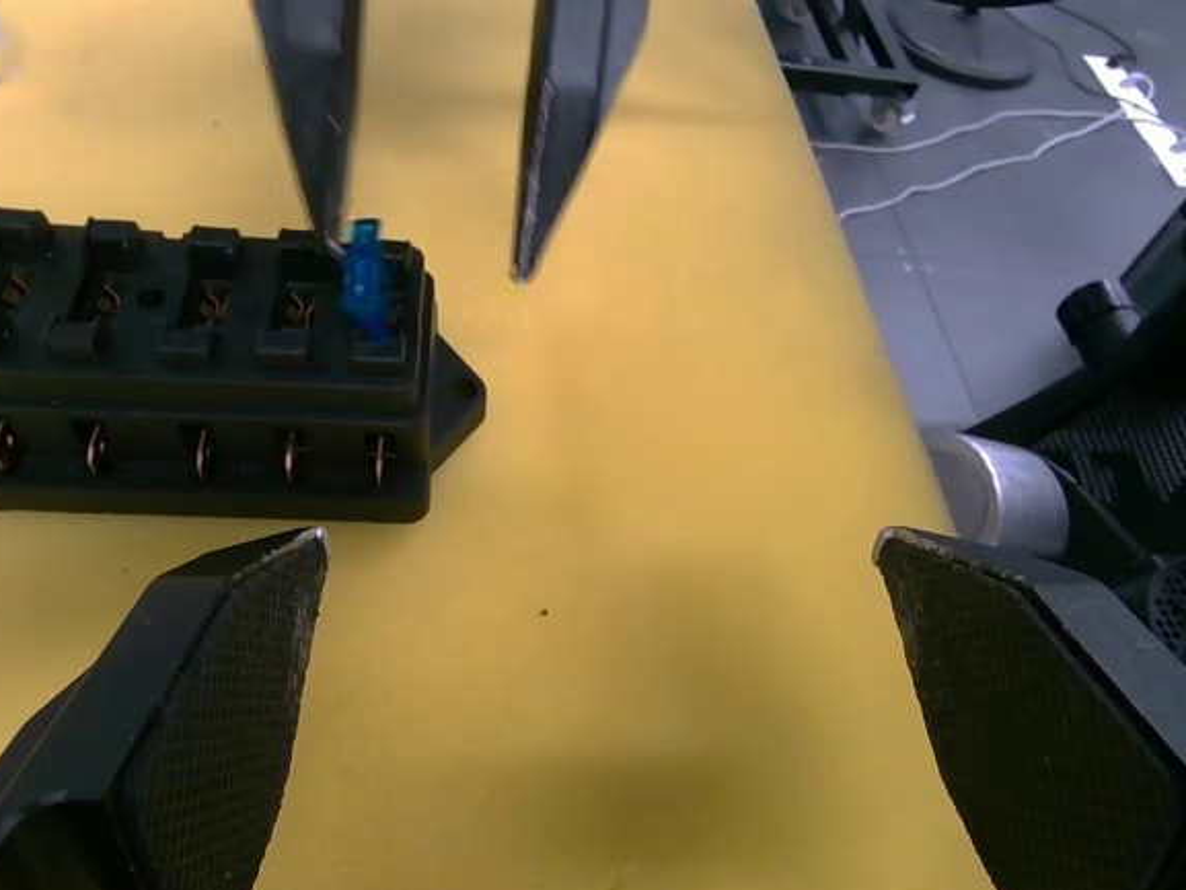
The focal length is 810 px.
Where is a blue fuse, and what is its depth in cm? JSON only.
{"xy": [366, 280], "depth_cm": 12.5}
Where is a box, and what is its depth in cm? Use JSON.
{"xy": [159, 362], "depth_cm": 12.2}
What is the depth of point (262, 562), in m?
0.081
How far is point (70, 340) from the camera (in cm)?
11.9
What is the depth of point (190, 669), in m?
0.064
